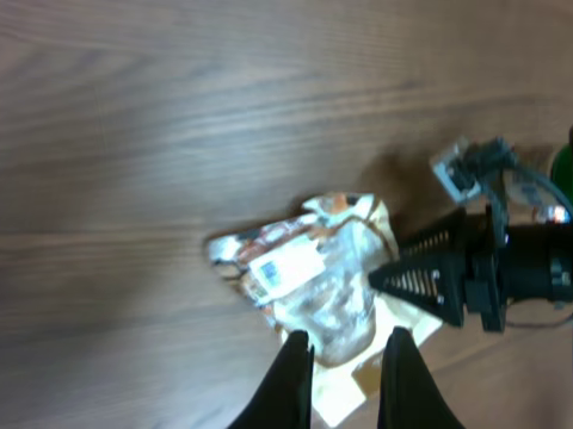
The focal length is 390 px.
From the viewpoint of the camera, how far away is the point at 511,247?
261 mm

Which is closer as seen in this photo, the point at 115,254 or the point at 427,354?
the point at 115,254

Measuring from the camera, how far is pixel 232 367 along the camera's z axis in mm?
335

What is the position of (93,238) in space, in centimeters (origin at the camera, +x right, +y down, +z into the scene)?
(-13.7, 1.8, 29.3)

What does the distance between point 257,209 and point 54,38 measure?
180 millimetres

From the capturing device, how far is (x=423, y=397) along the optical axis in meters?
0.065

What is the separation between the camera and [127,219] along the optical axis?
29.7 cm

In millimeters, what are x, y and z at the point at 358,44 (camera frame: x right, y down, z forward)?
(64, -150, 336)

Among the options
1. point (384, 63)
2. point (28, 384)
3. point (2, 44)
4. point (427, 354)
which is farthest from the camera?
point (427, 354)

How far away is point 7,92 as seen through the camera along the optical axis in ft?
0.880

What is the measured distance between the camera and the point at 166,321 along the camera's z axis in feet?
1.031

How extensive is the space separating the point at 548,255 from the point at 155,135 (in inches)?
11.47

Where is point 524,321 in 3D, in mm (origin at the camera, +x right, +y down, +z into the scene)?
(287, 129, 439)

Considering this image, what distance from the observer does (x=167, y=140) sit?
299mm

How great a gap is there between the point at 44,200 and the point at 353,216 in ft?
0.728

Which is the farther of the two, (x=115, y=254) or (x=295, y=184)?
(x=295, y=184)

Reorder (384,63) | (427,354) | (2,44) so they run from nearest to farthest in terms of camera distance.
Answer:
(2,44) → (384,63) → (427,354)

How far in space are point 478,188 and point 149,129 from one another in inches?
9.45

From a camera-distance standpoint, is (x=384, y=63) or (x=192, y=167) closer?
(x=192, y=167)

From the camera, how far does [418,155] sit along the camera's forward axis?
367 millimetres

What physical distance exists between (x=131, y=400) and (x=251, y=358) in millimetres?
96

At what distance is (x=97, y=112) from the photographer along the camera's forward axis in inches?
11.18

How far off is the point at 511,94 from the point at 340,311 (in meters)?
0.297
